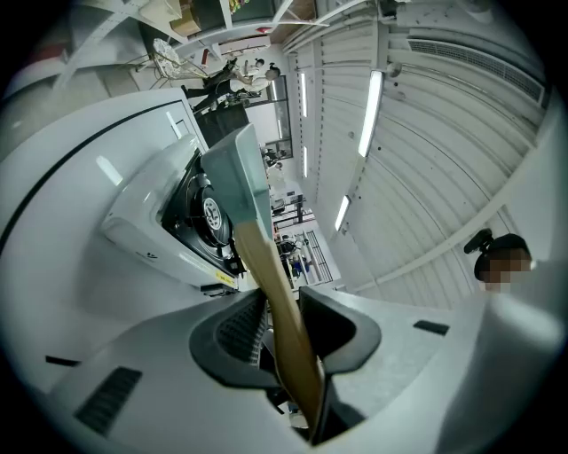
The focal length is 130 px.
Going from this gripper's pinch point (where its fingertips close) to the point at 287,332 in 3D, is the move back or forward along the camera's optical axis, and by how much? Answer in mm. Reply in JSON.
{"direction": "back", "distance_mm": 32}

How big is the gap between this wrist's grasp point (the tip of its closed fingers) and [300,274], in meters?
4.180

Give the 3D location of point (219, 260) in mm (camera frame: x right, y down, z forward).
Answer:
(-133, 75, 259)

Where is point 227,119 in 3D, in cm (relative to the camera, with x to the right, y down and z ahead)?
(-55.3, -104.4, 106.9)

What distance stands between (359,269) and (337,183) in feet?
8.016

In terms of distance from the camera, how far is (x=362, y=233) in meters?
2.984

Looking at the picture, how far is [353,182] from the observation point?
264.0cm

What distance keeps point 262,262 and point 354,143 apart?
10.399 feet

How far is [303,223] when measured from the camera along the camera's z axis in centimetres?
482.0

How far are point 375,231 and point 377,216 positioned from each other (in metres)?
0.354

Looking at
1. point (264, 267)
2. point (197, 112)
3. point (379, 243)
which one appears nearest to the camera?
point (264, 267)

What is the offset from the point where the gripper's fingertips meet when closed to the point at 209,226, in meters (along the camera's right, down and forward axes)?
(-0.151, -0.049, 0.131)

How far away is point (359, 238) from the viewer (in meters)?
3.150

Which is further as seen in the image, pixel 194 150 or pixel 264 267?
pixel 194 150

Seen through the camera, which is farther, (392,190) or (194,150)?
(392,190)

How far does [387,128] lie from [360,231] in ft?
7.597

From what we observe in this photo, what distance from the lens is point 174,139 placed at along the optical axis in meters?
0.285

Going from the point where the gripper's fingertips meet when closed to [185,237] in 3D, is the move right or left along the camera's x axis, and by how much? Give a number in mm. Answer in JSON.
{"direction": "left", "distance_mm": 156}

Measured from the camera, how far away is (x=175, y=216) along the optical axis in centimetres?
16.2

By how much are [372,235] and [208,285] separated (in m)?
3.180

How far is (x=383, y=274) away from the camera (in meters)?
2.415

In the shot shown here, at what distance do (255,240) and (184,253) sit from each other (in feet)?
0.473

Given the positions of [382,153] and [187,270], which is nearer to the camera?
[187,270]

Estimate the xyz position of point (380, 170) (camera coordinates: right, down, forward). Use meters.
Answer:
(1.671, -0.930, 1.930)

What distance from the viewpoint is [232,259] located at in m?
0.304

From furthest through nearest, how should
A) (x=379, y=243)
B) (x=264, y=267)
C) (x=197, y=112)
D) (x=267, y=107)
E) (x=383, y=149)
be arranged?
(x=267, y=107) → (x=379, y=243) → (x=383, y=149) → (x=197, y=112) → (x=264, y=267)

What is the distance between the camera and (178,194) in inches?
7.06
